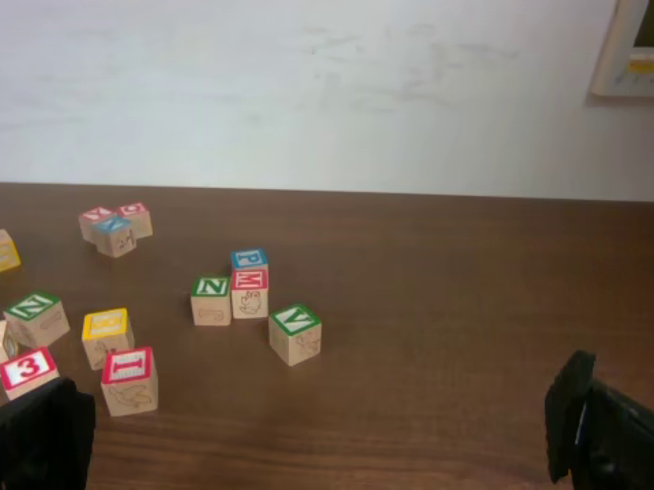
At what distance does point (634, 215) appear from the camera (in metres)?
0.596

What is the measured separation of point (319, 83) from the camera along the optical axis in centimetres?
55.1

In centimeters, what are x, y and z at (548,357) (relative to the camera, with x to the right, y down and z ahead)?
(17.3, 8.8, 35.7)

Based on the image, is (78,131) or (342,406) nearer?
(342,406)

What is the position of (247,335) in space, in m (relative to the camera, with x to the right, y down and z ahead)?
(-0.066, 0.074, 0.360)

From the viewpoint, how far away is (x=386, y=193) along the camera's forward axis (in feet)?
2.053

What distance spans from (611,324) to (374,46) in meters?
0.384

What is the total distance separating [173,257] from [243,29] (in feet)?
0.933

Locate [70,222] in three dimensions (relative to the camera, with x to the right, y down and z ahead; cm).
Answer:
(-31.1, -2.7, 51.3)

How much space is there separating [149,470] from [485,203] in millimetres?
515

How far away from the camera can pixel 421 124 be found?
0.580 meters

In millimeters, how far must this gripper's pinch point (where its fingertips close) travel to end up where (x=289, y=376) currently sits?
239

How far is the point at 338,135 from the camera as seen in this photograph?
585mm

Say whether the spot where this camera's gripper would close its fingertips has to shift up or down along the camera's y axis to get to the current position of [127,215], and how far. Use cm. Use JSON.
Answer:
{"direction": "up", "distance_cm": 6.7}

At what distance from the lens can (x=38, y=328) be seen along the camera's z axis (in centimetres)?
32.4

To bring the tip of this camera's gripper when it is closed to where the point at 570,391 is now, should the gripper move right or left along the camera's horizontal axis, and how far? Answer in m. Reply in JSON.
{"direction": "right", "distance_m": 0.054}

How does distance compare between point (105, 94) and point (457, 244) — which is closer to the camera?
point (457, 244)

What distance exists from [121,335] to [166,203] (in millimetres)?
293

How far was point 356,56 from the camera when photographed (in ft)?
1.760

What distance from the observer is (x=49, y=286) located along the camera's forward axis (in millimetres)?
401

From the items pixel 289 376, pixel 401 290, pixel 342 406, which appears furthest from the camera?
pixel 401 290

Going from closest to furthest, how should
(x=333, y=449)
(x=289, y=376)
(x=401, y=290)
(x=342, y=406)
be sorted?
(x=333, y=449) → (x=342, y=406) → (x=289, y=376) → (x=401, y=290)

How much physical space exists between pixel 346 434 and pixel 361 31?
0.444 m

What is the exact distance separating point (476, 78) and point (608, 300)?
0.295 meters

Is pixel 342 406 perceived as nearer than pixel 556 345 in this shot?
Yes

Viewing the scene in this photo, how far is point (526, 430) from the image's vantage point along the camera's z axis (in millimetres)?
296

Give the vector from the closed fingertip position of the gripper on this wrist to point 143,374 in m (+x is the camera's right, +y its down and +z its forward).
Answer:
(-0.111, 0.049, 0.182)
